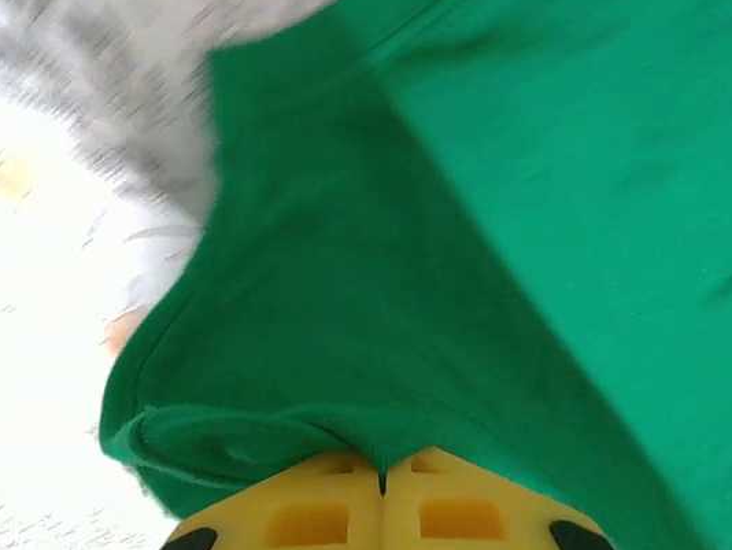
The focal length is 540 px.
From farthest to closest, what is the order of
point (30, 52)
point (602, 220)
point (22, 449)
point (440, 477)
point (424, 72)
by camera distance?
point (602, 220) → point (424, 72) → point (22, 449) → point (30, 52) → point (440, 477)

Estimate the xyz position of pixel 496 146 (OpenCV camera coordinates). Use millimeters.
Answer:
(55, -54, 223)

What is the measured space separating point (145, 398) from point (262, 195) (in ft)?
0.260

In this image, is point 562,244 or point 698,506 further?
point 698,506

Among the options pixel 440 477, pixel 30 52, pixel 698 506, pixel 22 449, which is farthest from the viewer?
pixel 698 506

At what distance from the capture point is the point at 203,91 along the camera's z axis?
0.171 m

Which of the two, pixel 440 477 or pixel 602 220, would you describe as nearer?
pixel 440 477

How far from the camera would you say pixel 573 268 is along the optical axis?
0.249 m

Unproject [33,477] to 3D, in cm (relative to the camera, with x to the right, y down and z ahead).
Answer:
(-11.1, 6.8, 17.8)

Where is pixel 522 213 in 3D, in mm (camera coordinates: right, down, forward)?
(69, -27, 234)

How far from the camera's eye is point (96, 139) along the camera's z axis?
0.161 metres

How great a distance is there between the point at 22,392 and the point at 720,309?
31.7 cm

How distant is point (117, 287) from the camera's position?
175mm

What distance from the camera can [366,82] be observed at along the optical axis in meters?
0.196

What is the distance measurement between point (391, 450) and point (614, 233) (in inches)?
8.30

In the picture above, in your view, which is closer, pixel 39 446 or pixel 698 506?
pixel 39 446

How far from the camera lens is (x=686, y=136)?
258mm

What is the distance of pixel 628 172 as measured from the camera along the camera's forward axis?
0.249 meters

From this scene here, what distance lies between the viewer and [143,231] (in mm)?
174

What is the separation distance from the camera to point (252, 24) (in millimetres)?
173

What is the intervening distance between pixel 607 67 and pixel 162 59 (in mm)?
189

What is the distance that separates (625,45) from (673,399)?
0.181 meters

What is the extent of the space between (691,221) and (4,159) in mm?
291
